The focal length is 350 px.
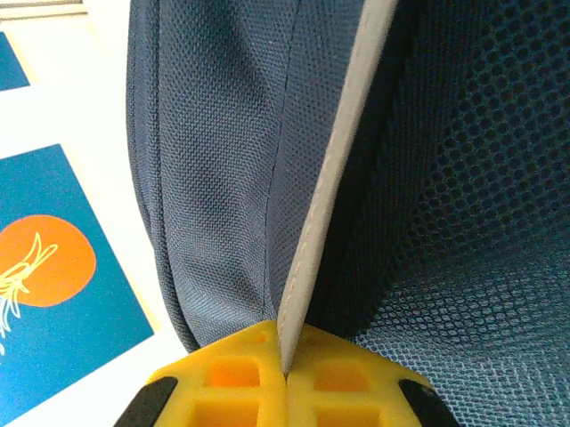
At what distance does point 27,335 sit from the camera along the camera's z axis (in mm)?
590

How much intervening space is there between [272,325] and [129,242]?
677 mm

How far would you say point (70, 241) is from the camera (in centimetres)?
63.6

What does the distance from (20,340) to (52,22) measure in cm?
57.4

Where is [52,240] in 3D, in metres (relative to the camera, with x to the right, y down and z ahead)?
(-0.413, 0.051, 0.621)

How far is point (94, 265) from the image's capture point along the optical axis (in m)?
0.655

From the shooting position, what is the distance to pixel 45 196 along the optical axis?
2.039ft

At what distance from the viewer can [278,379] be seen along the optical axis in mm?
63

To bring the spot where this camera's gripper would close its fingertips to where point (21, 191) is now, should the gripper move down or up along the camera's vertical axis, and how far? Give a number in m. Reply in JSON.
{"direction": "up", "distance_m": 0.070}

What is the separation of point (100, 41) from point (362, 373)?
2.634ft

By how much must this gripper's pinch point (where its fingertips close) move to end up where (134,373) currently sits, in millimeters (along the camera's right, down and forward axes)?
(-290, 282, 585)

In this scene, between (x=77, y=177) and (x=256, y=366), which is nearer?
(x=256, y=366)

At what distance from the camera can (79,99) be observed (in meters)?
0.663

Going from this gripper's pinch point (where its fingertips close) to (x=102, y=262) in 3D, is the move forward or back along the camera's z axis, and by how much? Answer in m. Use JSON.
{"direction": "forward", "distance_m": 0.569}

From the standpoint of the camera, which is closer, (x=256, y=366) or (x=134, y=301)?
(x=256, y=366)

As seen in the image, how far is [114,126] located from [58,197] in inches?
6.77

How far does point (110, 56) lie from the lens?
24.63 inches

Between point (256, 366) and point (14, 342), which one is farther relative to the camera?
point (14, 342)

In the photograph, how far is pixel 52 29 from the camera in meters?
0.647

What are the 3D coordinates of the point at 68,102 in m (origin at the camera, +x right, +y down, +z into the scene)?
(-0.403, -0.206, 0.651)

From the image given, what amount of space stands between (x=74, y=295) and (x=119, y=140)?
1.008ft

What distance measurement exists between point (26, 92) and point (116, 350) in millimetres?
501

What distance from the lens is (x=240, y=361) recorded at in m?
0.071

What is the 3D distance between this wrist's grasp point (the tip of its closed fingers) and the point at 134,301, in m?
0.679

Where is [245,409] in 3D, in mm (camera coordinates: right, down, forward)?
(-6, 34, 59)
